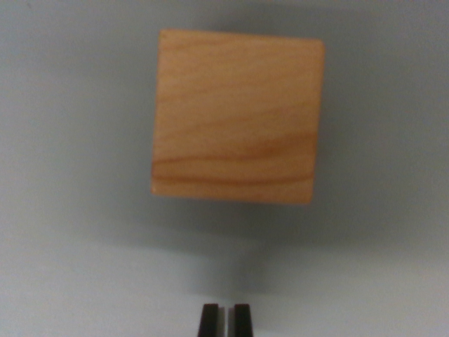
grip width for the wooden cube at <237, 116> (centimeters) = 4.4
